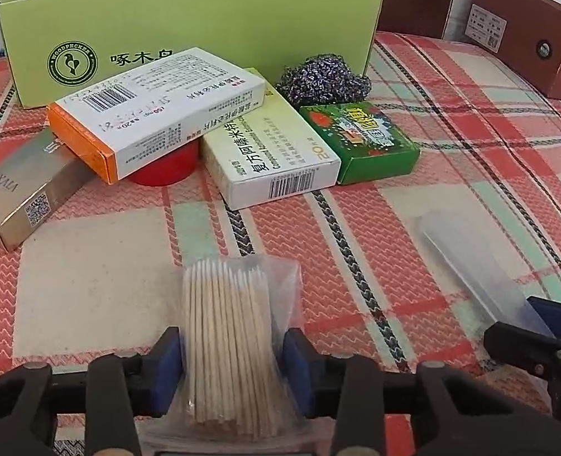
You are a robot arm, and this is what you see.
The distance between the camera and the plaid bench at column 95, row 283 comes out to 0.176 meters.
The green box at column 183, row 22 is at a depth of 0.254 meters.
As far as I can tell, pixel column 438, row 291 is 0.204 meters from the camera.
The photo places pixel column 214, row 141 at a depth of 0.226 meters.
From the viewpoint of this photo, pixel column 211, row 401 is 0.127 meters away.
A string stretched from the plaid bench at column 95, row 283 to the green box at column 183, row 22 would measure 0.186 meters.
